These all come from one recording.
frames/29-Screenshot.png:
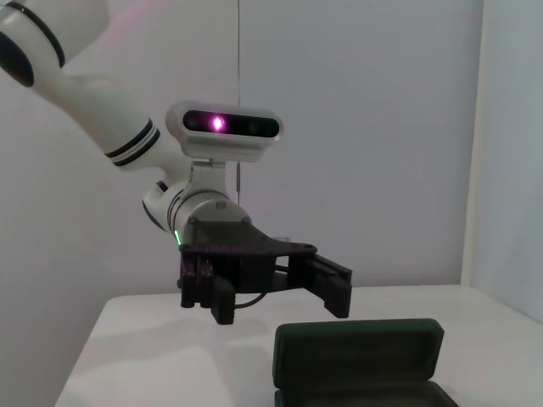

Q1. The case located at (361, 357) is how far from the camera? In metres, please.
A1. About 0.511 m.

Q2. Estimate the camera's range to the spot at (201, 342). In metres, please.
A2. About 0.614 m.

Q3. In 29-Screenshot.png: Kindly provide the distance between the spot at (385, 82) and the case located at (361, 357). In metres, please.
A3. About 0.467 m.

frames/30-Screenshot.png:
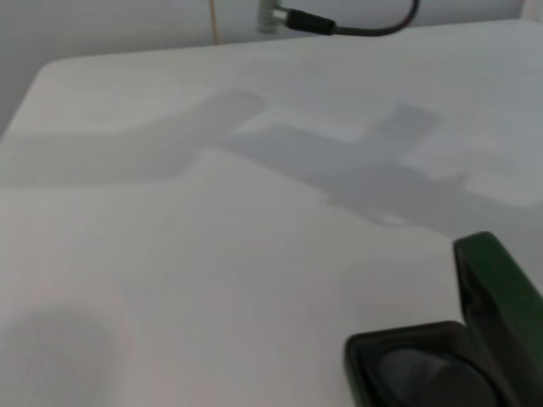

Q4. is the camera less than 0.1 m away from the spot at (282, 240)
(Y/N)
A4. N.

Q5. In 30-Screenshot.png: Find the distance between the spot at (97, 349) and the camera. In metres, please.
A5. About 0.288 m.

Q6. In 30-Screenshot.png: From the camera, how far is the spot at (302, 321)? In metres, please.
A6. About 0.301 m.

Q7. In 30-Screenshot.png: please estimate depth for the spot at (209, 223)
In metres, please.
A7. About 0.369 m.

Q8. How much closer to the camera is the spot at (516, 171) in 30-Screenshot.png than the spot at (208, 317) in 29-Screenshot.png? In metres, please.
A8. 0.276 m.

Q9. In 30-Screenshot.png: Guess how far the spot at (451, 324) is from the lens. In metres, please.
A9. About 0.291 m.

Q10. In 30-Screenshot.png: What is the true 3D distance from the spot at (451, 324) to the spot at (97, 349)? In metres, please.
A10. About 0.198 m.

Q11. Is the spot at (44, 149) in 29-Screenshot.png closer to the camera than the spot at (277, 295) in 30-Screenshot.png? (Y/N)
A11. N.

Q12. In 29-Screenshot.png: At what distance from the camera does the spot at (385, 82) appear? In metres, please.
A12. About 0.813 m.

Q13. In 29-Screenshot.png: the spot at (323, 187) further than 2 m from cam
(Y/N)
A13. N.

